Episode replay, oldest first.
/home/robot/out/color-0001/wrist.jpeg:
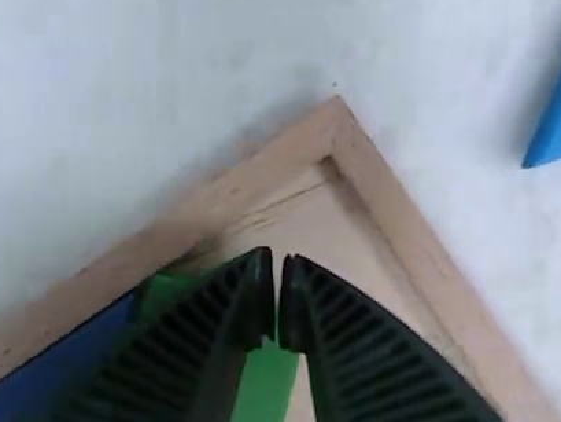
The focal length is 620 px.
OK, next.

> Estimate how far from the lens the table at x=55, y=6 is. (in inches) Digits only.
5.5
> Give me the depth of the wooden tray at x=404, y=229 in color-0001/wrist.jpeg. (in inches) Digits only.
5.5
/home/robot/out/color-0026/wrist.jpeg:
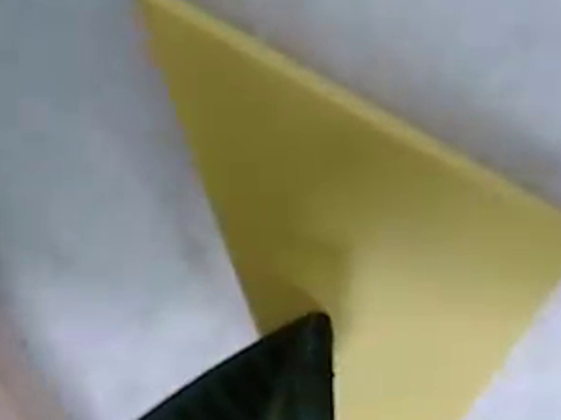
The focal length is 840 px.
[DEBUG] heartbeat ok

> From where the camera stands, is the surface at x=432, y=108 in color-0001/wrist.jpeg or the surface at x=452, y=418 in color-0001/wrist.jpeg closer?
surface at x=452, y=418 in color-0001/wrist.jpeg
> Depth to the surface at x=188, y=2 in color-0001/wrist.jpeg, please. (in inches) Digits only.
5.5
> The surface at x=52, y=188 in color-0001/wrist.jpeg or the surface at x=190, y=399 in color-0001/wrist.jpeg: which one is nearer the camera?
surface at x=190, y=399 in color-0001/wrist.jpeg
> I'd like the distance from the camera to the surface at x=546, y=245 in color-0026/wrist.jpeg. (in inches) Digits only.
4.6
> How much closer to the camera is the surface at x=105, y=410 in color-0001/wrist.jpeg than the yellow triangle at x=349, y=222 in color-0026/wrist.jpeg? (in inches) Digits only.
1.2
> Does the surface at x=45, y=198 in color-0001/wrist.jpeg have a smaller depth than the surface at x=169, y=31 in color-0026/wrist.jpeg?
No.
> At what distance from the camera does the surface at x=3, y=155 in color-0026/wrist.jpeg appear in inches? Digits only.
4.7
